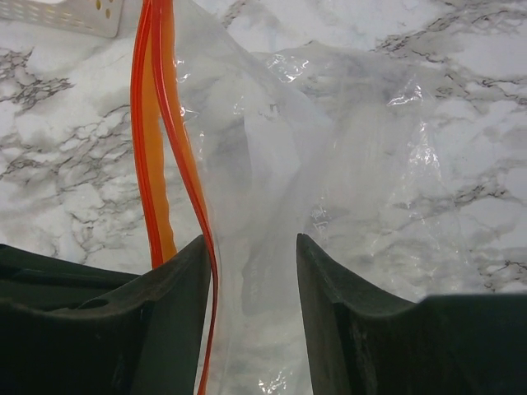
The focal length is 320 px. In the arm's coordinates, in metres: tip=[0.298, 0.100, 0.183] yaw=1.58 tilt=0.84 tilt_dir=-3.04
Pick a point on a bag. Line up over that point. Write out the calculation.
Bag: pixel (306, 139)
Going straight down, the gripper lands at: (278, 213)
Offset right in the picture: about 0.028 m
Offset up in the picture: about 0.071 m
Picture right, in the arm's axes = (cos(yaw), sin(yaw)) = (cos(1.58), sin(1.58)) = (-0.009, 1.000)
Picture up, in the arm's axes = (-sin(yaw), cos(yaw)) = (-1.000, -0.009)
Move = offset right * picture right + offset up * picture up = 0.028 * (-0.009, 1.000) + 0.071 * (-1.000, -0.009) = (-0.071, 0.027) m
Goal = tip + move = (0.298, 0.100) + (-0.071, 0.027) = (0.227, 0.127) m
Distance to move = sqrt((-0.071)^2 + 0.027^2) = 0.076 m
Already lined up (within 0.02 m)? 0.076 >= 0.02, so no
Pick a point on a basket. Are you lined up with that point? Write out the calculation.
Basket: pixel (90, 16)
Going straight down, the gripper lands at: (278, 213)
Offset right in the picture: about -0.156 m
Offset up in the picture: about 0.175 m
Picture right, in the arm's axes = (cos(yaw), sin(yaw)) = (cos(1.58), sin(1.58)) = (-0.009, 1.000)
Picture up, in the arm's axes = (-sin(yaw), cos(yaw)) = (-1.000, -0.009)
Move = offset right * picture right + offset up * picture up = -0.156 * (-0.009, 1.000) + 0.175 * (-1.000, -0.009) = (-0.174, -0.158) m
Goal = tip + move = (0.298, 0.100) + (-0.174, -0.158) = (0.124, -0.058) m
Distance to move = sqrt((-0.174)^2 + (-0.158)^2) = 0.235 m
Lined up (within 0.02 m)? 0.235 >= 0.02, so no
